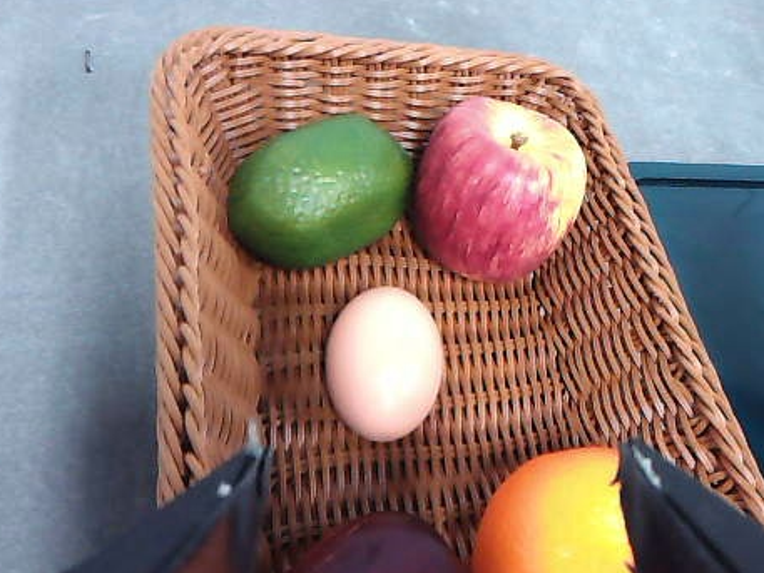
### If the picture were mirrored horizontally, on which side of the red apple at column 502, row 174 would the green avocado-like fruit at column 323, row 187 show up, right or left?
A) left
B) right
B

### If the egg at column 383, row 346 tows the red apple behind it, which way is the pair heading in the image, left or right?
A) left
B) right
A

